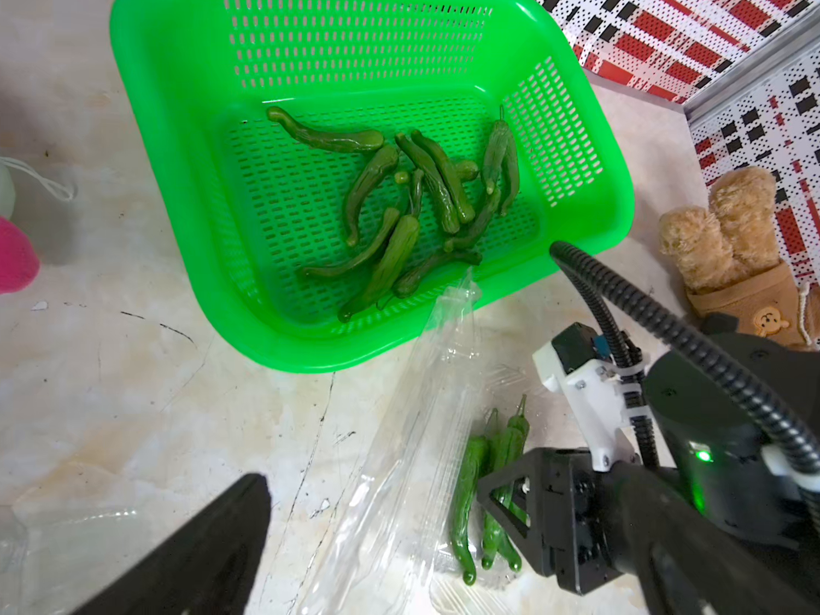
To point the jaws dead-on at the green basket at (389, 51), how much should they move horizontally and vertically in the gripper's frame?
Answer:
left 0.052 meters, up 0.115 meters
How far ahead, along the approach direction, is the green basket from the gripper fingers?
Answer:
0.347 meters
